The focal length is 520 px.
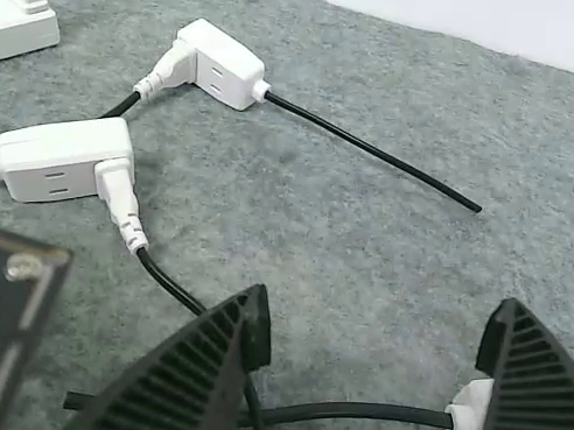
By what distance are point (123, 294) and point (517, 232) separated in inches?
7.41

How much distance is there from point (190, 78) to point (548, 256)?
204 mm

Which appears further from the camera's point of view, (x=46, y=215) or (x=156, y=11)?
(x=156, y=11)

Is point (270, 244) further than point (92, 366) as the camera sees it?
Yes

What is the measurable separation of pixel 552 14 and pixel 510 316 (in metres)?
0.335

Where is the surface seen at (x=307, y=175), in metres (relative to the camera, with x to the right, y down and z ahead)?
(0.010, -0.020, 0.262)

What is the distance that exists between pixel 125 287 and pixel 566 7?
349 millimetres

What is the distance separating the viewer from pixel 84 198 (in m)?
0.231

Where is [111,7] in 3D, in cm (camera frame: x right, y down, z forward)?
(-10.9, -12.9, 32.9)

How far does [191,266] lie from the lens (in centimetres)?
21.8

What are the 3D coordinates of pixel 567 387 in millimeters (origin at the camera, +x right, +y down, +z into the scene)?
(48, 30, 90)

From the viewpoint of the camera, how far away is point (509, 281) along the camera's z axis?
0.788 ft

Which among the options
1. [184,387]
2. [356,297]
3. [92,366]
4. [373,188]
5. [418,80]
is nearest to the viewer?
[184,387]

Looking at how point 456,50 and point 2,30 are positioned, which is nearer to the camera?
point 2,30

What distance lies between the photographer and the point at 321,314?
0.214 meters

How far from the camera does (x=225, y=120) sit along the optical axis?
0.276 meters

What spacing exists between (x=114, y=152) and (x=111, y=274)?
0.050 meters

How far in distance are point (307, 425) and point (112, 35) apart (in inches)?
9.62

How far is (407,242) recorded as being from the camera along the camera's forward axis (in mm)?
245

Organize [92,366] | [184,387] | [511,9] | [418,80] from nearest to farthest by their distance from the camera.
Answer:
[184,387] → [92,366] → [418,80] → [511,9]

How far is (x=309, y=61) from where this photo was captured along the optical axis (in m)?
0.321

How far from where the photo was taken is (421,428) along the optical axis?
0.616ft

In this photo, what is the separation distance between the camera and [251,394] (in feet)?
0.599
